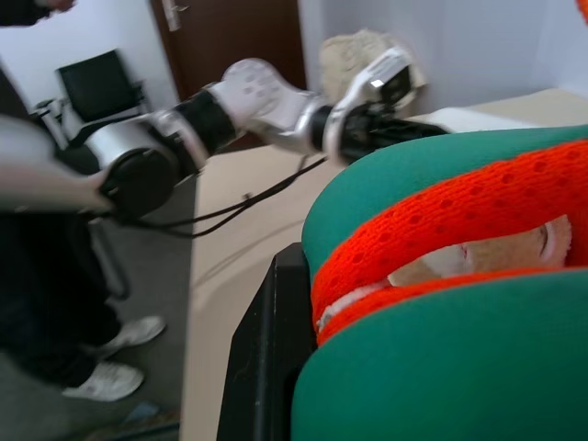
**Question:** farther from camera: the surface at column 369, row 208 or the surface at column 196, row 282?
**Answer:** surface at column 196, row 282

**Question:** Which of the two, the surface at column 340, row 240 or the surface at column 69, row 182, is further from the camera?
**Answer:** surface at column 69, row 182

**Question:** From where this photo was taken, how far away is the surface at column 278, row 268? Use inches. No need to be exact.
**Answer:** 3

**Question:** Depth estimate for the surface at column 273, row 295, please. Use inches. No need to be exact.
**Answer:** 3

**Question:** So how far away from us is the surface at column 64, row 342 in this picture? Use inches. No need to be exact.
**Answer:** 33

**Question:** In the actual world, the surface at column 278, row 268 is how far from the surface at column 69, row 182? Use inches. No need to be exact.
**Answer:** 10

